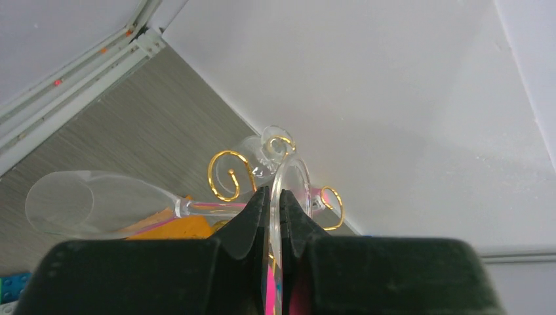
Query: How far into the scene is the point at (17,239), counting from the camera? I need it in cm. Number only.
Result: 40.5
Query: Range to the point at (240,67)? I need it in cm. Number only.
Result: 70.2
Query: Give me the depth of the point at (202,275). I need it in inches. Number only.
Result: 1.4
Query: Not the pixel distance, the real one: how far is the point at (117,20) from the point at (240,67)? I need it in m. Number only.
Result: 0.276
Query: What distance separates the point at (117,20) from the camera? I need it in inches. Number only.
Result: 22.9
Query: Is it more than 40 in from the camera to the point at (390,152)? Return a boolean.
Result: false
